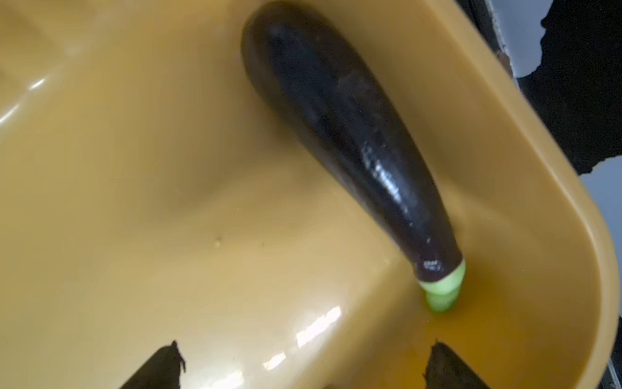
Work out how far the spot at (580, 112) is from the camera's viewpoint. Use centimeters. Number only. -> 20.8
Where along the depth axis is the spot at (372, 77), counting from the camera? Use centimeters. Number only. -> 12.6
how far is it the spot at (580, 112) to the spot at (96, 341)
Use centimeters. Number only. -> 30.5
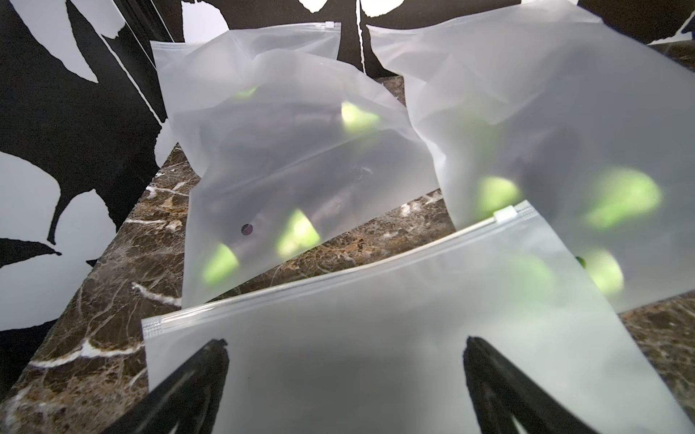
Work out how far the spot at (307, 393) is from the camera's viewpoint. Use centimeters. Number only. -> 14.2
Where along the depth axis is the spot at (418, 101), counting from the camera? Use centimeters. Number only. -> 22.7
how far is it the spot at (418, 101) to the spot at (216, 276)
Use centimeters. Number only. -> 21.7
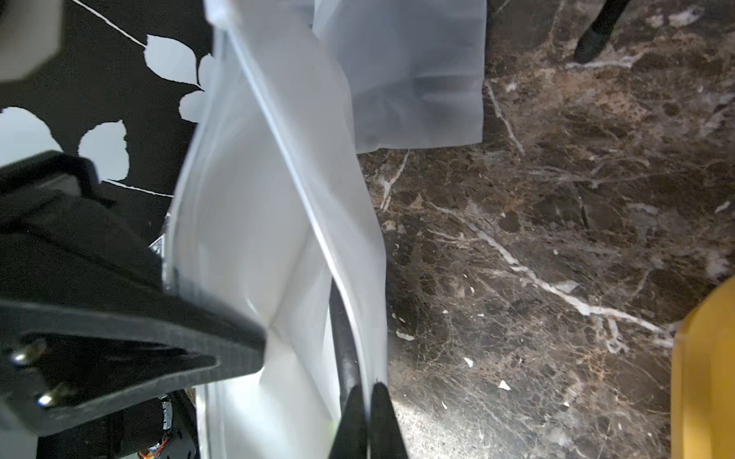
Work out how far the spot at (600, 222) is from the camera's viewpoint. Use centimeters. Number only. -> 20.2
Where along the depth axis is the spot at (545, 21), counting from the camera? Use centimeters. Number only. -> 25.3
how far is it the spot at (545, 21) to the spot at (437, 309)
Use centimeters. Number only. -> 25.7
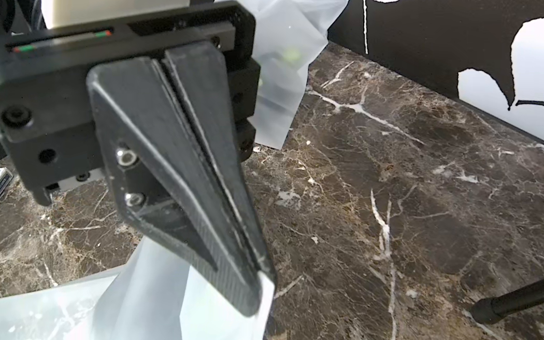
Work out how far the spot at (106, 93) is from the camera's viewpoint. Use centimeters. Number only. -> 9.6
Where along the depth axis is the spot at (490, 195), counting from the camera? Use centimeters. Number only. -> 37.2
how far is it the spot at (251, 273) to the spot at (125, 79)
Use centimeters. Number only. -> 6.3
